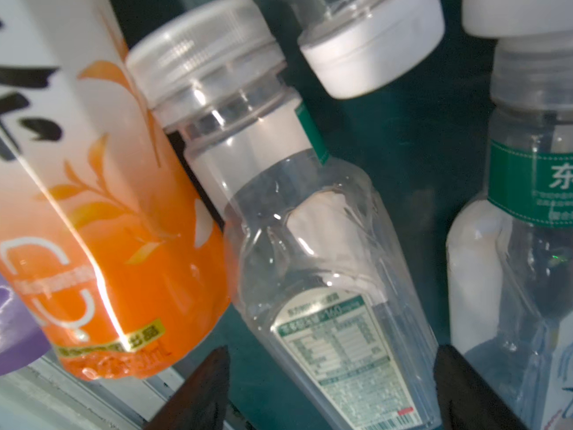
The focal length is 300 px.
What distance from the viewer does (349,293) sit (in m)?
0.088

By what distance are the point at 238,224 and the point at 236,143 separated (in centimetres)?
2.3

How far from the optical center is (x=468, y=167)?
13.5cm

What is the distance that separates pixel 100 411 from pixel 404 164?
23.3cm

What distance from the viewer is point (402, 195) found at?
14.1 cm

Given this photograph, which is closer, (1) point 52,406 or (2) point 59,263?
(2) point 59,263

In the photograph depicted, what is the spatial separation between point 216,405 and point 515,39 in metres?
0.135

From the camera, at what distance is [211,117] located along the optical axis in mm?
82

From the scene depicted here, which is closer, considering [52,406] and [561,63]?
[561,63]

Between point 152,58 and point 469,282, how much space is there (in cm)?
14.6

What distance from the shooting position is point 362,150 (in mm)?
128

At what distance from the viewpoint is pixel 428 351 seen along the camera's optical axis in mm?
107

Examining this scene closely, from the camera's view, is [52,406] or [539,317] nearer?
[539,317]

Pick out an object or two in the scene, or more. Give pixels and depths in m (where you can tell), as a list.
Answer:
- orange tea bottle (51,188): 0.075 m
- clear green-labelled bottle (328,291)

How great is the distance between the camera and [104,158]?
0.251 feet

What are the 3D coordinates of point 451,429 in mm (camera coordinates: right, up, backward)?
(47, -57, -82)

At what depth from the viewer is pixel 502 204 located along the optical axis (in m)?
0.106

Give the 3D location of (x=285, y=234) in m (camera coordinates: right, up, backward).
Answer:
(0.000, -0.005, -0.088)
